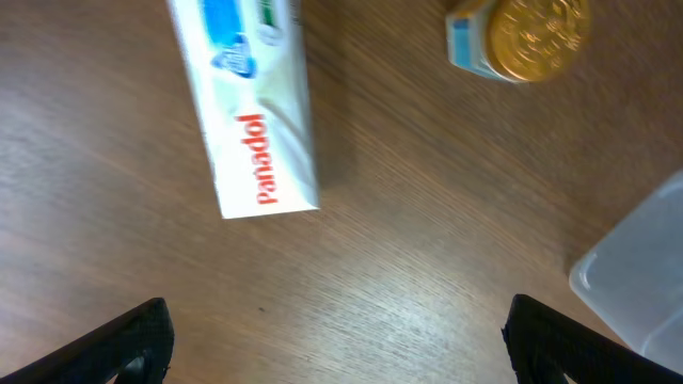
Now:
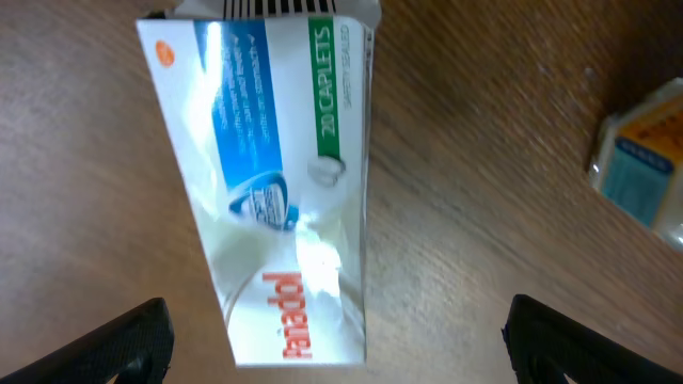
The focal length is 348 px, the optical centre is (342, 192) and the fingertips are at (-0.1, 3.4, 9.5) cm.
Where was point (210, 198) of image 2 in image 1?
[201, 56]
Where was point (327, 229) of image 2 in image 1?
[275, 78]
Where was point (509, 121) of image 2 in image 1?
[390, 23]
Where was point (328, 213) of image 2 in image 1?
[273, 65]
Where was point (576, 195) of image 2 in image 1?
[448, 76]
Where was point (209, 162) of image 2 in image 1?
[200, 29]
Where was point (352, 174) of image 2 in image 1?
[285, 37]
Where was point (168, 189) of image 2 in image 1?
[168, 90]
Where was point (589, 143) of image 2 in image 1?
[443, 34]
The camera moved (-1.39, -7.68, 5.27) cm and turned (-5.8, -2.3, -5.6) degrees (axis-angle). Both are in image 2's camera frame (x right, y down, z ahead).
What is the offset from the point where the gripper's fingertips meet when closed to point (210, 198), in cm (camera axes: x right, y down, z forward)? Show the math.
Match in image 1: (201, 56)
Lens distortion: small
With the camera's turn undone = (201, 56) rotated by (5.8, 2.3, 5.6) degrees = (227, 3)
Disparity in y = 3 − 198 = -195 px
Pixels from centre = 3 − 192 = -189 px
Depth = (focal length × move down − pixels from centre × move ahead) / disparity = (348 × (-7.68) − (-189) × 5.27) / (-195) = (-2672.64 − (-996.03)) / (-195) = -1676.61 / (-195) = 8.6 cm
Right of the camera = (x − centre x) × depth / focal length = (210 − 342) × 8.6 / 348 = -3.3 cm
Down from the camera = (y − centre y) × depth / focal length = (198 − 192) × 8.6 / 348 = 0.1 cm
From the fingertips = (right, down, depth) − fingertips = (-3.3, 0.1, 8.6) − (-0.1, 3.4, 9.5) = (-3.2, -3.3, -0.9) cm
If I closed now, would that point be between the fingertips? no
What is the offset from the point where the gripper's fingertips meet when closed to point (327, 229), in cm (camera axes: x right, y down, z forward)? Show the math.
Match in image 1: (275, 78)
Lens distortion: small
With the camera's turn undone = (275, 78) rotated by (5.8, 2.3, 5.6) degrees = (301, 33)
Disparity in y = 33 − 229 = -196 px
Pixels from centre = 33 − 192 = -159 px
Depth = (focal length × move down − pixels from centre × move ahead) / disparity = (348 × (-7.68) − (-159) × 5.27) / (-196) = (-2672.64 − (-837.93)) / (-196) = -1834.71 / (-196) = 9.4 cm
Right of the camera = (x − centre x) × depth / focal length = (327 − 342) × 9.4 / 348 = -0.4 cm
Down from the camera = (y − centre y) × depth / focal length = (229 − 192) × 9.4 / 348 = 1.0 cm
From the fingertips = (right, down, depth) − fingertips = (-0.4, 1.0, 9.4) − (-0.1, 3.4, 9.5) = (-0.3, -2.4, -0.1) cm
If I closed now, would that point be between the fingertips? no
